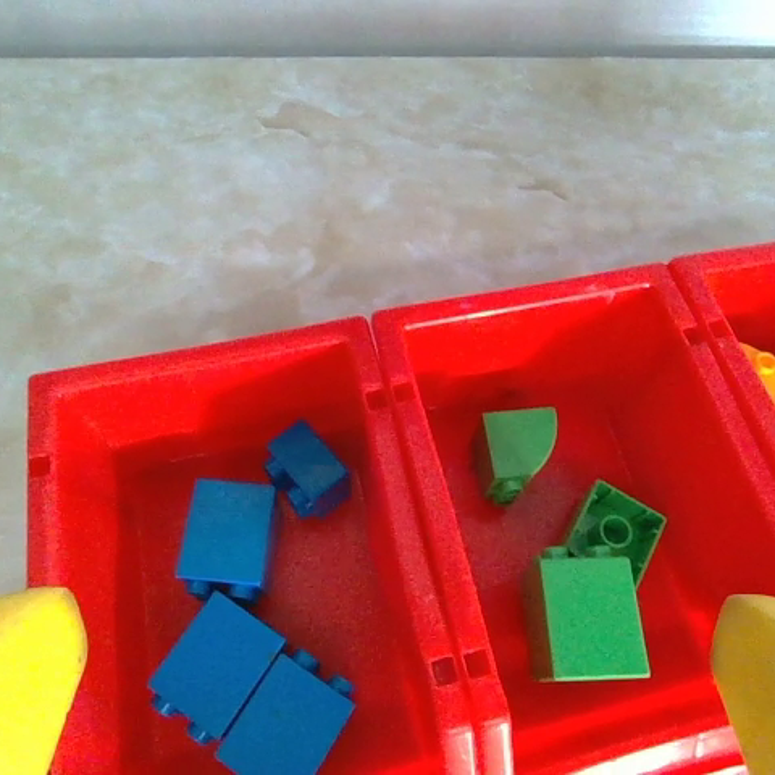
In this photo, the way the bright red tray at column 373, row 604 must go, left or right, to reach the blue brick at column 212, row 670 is left.
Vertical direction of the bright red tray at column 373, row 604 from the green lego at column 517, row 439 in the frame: down
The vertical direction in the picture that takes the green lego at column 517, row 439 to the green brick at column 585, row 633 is down.
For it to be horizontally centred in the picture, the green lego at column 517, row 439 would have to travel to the left.
